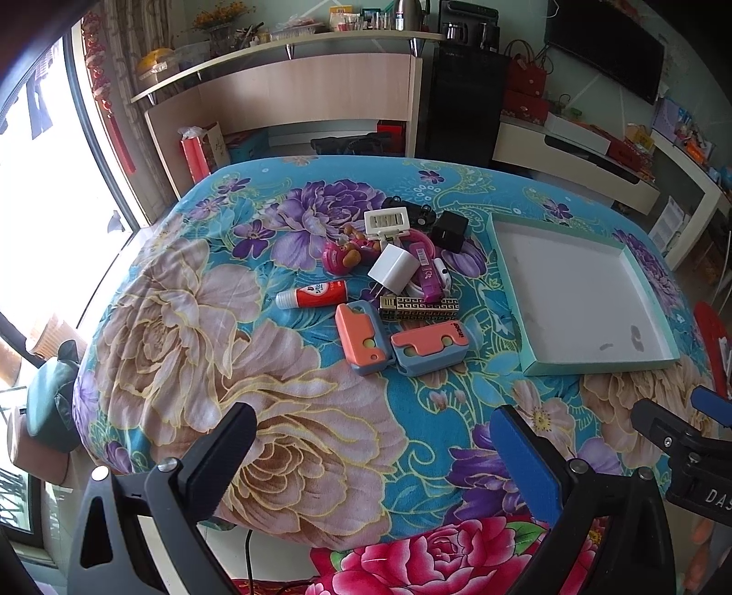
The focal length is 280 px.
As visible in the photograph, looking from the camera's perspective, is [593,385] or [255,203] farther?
[255,203]

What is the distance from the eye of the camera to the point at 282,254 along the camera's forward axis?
0.34m

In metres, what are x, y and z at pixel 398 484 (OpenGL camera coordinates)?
(0.022, -0.129, -0.198)

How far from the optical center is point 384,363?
0.24m

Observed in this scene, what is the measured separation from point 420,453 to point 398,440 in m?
0.02

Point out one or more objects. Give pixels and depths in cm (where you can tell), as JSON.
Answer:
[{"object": "white charger", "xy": [393, 267], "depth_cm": 27.4}, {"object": "wooden counter", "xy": [297, 91], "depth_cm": 107.1}, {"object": "red glue stick", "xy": [311, 293], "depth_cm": 28.2}, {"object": "black adapter", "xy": [450, 230], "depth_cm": 32.8}, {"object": "gold-patterned box", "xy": [418, 308], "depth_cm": 27.1}, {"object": "shallow mint-green tray", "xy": [508, 274]}]

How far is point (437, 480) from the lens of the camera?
7.77 inches

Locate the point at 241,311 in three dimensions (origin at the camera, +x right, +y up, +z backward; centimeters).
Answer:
(-14.4, 1.3, -28.9)

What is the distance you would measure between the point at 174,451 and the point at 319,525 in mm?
156

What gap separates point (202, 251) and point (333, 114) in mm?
1343

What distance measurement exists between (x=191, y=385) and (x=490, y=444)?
293mm

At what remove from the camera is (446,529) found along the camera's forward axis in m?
0.17

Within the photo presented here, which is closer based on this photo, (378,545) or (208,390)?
(378,545)

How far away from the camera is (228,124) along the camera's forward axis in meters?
1.21

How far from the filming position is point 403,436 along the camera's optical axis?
22.0 cm

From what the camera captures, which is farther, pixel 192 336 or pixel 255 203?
pixel 255 203

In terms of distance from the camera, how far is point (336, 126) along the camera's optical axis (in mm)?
1409

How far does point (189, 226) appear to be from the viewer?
1.208 feet
